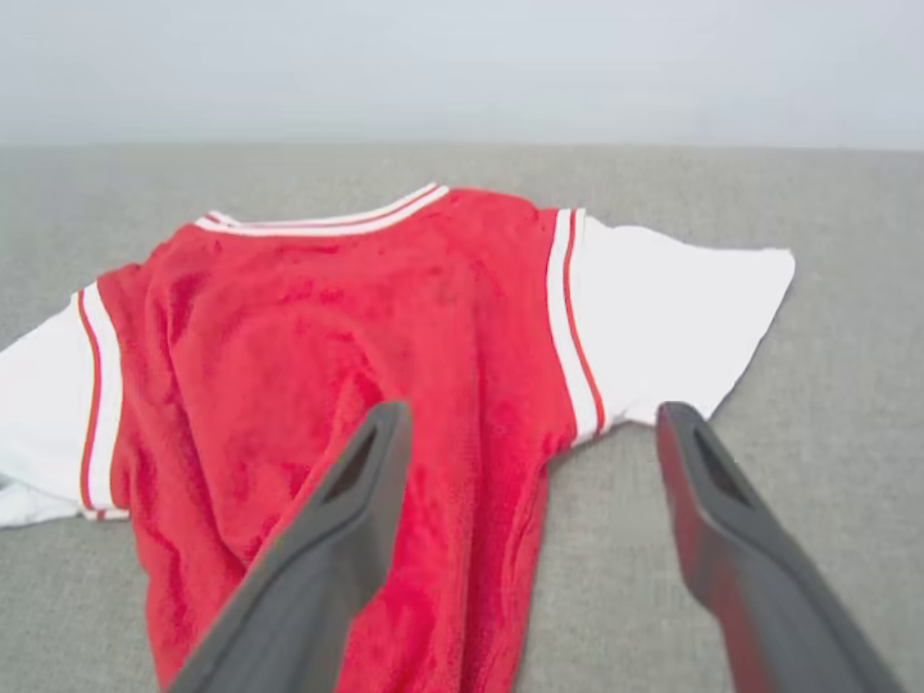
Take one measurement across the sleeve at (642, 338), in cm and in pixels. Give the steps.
Actual size: about 9.7 cm
Opposite edges: (554, 321), (750, 359)
Apparent size = sqrt((750 - 554)^2 + (359 - 321)^2) = 200 px
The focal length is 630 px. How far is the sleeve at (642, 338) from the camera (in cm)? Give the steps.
Distance from the camera = focal length * actual size / apparent size = 630 * 9.7 / 200 = 30.6 cm
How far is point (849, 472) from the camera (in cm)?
26.5
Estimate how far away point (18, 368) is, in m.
0.33
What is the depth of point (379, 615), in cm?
22.7
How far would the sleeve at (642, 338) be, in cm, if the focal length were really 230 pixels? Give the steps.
Distance from the camera = focal length * actual size / apparent size = 230 * 9.7 / 200 = 11.2 cm
